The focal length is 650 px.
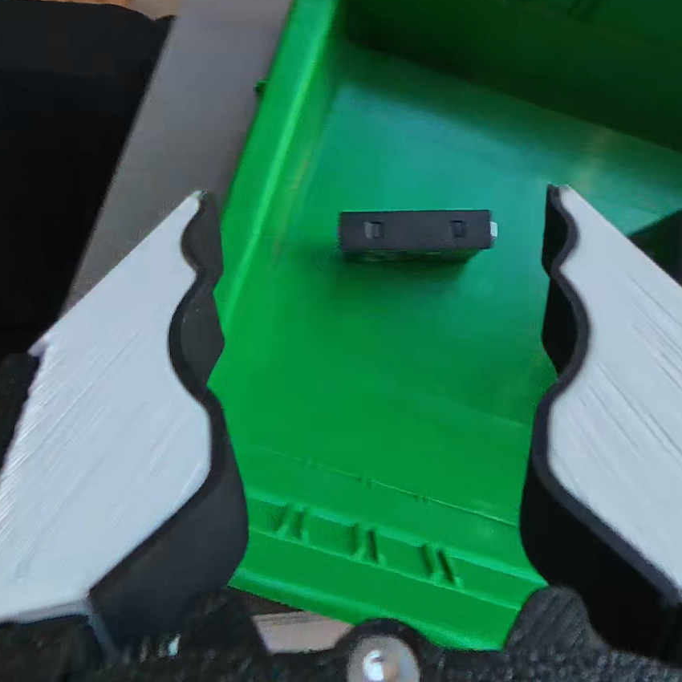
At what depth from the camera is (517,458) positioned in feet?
0.89

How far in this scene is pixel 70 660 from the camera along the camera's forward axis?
6.2cm

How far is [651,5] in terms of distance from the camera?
19.6cm

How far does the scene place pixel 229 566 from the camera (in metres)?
0.08

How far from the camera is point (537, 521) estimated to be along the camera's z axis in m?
0.08

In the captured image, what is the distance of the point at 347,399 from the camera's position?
27.1 centimetres

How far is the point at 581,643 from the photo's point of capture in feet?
0.20

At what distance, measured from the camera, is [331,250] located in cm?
27.1

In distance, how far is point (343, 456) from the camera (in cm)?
27.1
